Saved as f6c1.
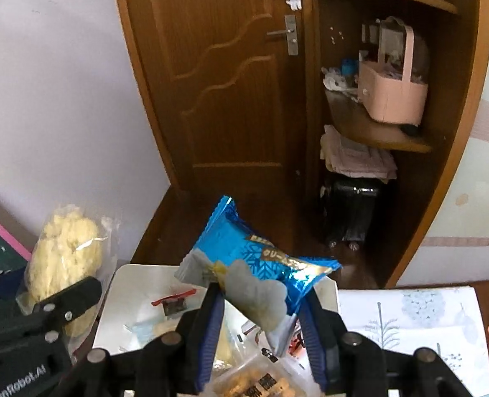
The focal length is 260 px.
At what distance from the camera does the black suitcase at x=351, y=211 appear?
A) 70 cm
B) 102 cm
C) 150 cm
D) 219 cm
B
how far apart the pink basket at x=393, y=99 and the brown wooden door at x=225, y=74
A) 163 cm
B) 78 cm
B
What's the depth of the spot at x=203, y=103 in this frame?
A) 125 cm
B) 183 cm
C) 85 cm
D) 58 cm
A
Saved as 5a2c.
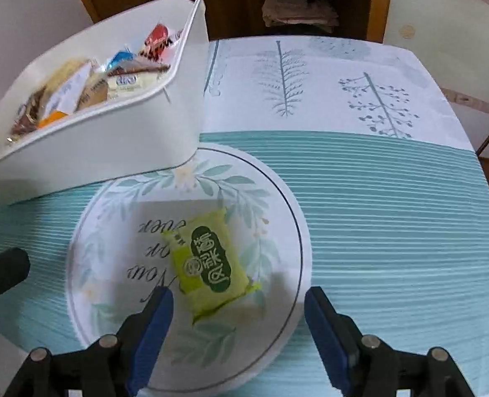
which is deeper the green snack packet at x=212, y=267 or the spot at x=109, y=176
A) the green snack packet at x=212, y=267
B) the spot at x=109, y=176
B
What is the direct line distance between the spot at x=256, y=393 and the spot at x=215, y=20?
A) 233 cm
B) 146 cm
B
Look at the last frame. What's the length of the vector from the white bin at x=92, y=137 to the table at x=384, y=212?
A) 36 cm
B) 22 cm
B
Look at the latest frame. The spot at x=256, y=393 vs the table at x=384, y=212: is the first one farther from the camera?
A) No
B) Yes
A
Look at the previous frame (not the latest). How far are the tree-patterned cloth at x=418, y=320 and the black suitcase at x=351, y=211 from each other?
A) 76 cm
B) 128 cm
A
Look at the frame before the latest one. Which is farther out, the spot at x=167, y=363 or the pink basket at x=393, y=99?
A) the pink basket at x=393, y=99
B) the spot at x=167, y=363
A
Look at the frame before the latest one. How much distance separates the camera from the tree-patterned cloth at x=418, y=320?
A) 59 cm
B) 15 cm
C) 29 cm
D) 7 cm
C
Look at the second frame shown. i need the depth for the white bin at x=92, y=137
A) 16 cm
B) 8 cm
A
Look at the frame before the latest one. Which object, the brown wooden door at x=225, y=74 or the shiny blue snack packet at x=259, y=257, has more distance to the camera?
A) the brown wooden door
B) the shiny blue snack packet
A
